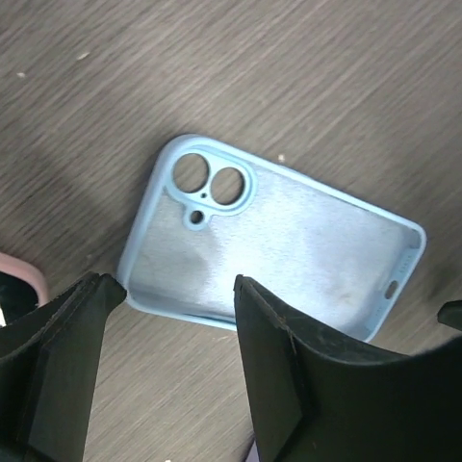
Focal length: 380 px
**With the gripper held still, toward which side of the image should the light blue case @ 338,257 be moved to come in line with it?**
Left.

**If the gripper were moved 0.019 m forward, would its fingertips pass beyond the light blue case @ 338,257? Yes or no?**
No.

